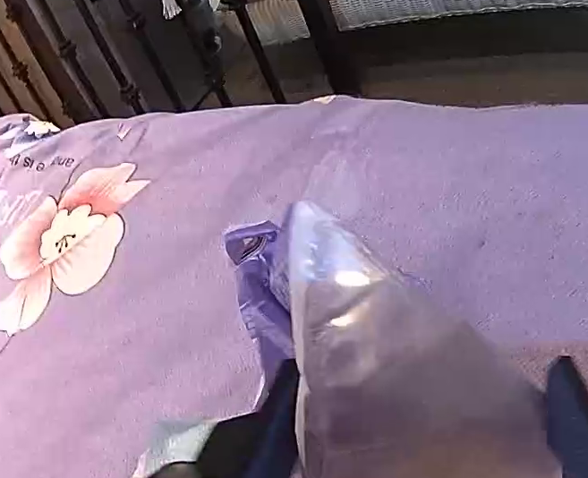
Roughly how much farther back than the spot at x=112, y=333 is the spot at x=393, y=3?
The range offset of the spot at x=393, y=3 beyond the spot at x=112, y=333 is 830 mm.
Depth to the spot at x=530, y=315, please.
From the viewpoint of this photo, the spot at x=530, y=315 is 188 mm away.
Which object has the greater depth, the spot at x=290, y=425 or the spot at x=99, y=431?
Seen from the camera, of the spot at x=290, y=425 and the spot at x=99, y=431 the further one is the spot at x=99, y=431.
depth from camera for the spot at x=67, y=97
Along the camera's viewing axis, the spot at x=67, y=97 is 1101 mm out.
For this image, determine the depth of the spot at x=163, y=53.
Looking through the camera, the spot at x=163, y=53 is about 1016 mm away.
